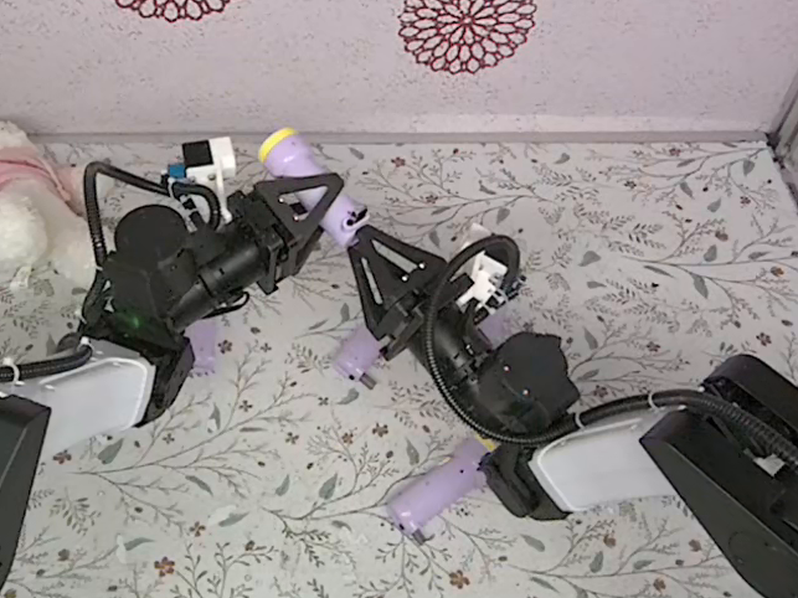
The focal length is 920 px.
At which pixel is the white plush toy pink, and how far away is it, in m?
(27, 209), 0.933 m
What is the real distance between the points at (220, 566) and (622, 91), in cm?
79.3
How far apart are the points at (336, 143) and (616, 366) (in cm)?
45.9
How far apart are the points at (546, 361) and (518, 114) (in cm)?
61.8
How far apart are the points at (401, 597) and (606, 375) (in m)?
0.338
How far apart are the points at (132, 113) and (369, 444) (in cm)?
56.5
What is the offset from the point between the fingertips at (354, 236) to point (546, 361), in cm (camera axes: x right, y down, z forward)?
14.1, 9.5, -11.9
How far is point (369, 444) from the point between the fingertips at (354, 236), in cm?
25.9
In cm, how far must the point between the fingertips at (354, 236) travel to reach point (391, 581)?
33.1
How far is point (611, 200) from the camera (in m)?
1.178
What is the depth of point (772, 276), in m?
1.100
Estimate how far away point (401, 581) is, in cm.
87.1
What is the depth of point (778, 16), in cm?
113.7
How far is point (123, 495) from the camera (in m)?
0.920
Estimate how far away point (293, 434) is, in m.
0.965
